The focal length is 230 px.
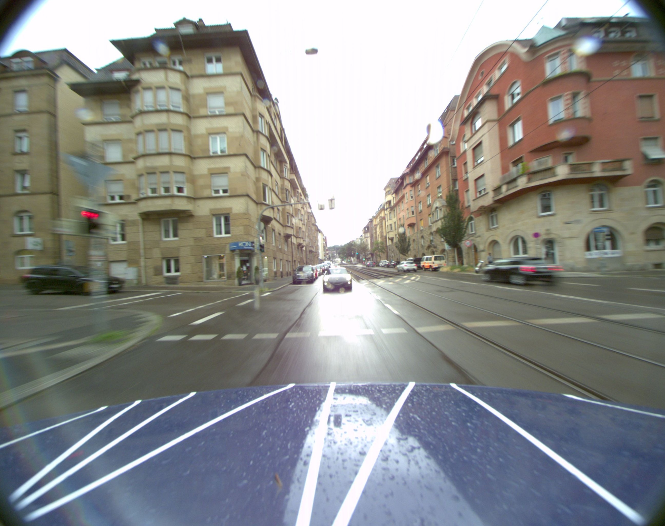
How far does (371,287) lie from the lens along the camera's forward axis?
15.6m

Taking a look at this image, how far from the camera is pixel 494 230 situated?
24010mm

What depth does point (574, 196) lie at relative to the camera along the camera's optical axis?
17909mm

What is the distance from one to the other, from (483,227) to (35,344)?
31.4m

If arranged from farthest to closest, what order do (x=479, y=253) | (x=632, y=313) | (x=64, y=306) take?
(x=479, y=253)
(x=64, y=306)
(x=632, y=313)

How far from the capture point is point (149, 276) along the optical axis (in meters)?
18.3

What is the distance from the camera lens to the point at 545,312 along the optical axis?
6.43 m

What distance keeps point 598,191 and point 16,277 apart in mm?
48145

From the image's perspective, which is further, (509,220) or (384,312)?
(509,220)

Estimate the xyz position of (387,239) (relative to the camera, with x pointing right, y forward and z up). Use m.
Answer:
(17.44, 75.97, 8.49)

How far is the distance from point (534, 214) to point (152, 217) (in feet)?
101

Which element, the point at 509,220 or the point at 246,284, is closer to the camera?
the point at 246,284

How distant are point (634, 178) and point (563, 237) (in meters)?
7.03

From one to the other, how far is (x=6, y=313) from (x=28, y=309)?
0.98 metres

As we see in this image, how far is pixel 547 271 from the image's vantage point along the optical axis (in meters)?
10.2

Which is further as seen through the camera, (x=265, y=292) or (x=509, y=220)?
(x=509, y=220)

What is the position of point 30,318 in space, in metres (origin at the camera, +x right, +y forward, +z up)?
(-9.94, 7.66, -1.73)

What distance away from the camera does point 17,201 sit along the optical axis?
18538 millimetres

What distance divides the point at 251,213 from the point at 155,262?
327 inches

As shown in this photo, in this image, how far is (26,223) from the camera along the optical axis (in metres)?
18.7

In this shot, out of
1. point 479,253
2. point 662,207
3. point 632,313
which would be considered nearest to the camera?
point 632,313

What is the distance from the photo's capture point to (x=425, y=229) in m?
42.1

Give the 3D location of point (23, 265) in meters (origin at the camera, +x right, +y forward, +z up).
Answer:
(-24.93, 18.79, 0.02)
